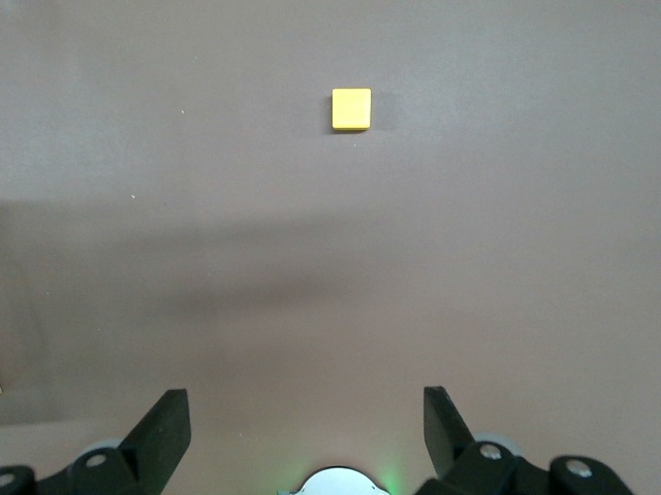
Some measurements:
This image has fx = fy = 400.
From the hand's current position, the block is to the right.
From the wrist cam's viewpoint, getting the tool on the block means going up.
